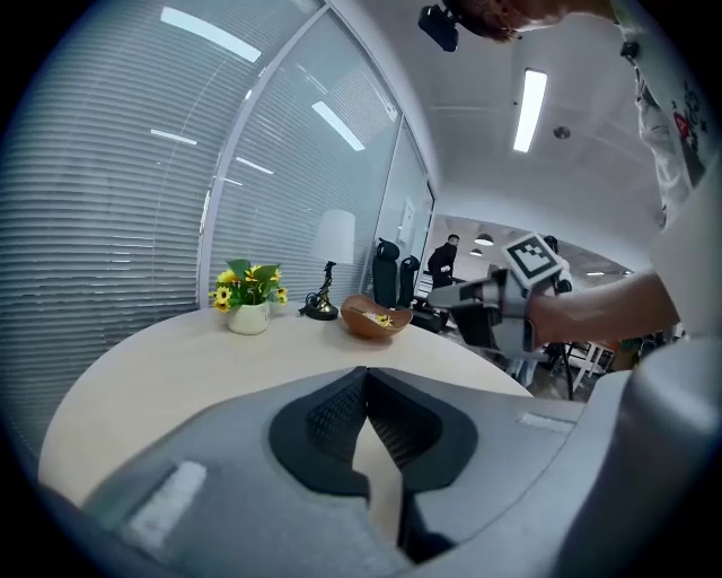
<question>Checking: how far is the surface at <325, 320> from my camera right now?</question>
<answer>592 mm</answer>
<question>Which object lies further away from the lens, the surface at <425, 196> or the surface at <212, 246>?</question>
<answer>the surface at <425, 196></answer>
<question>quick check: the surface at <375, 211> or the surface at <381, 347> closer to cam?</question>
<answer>the surface at <381, 347></answer>
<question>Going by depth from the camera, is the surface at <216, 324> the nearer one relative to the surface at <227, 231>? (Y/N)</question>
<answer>Y</answer>
